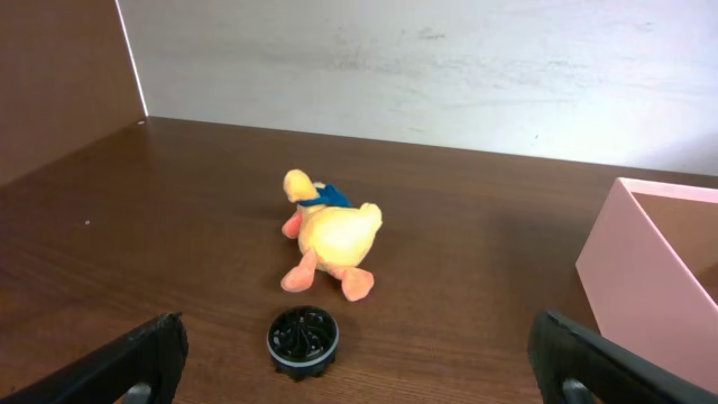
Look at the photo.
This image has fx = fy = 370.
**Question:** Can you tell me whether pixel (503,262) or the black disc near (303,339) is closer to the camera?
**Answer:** The black disc near (303,339).

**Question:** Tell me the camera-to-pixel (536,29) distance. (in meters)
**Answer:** Roughly 0.494 m.

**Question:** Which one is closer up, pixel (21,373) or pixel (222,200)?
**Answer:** Pixel (21,373).

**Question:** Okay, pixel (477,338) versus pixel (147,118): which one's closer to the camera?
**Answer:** Pixel (477,338).

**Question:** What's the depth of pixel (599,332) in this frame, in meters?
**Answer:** Roughly 0.300 m.

